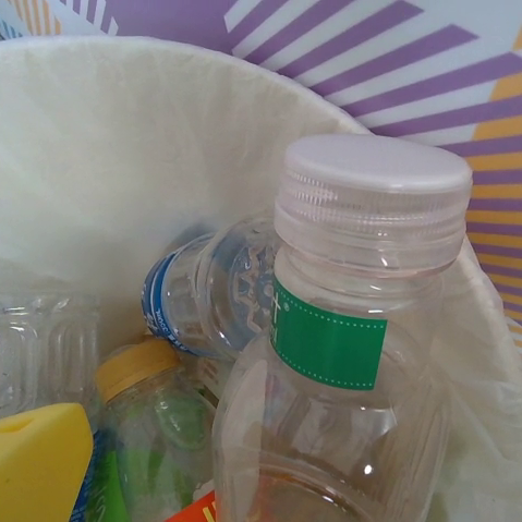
Working up from the photo's lower edge, would the white cap at (371, 203) be met sooner than the bottle at (332, 421)?
[A] yes
[B] no
Answer: [B] no
Suppose you trimmed away the right half of the picture. Would most of the white cap at (371, 203) remain?
[A] yes
[B] no
Answer: [B] no
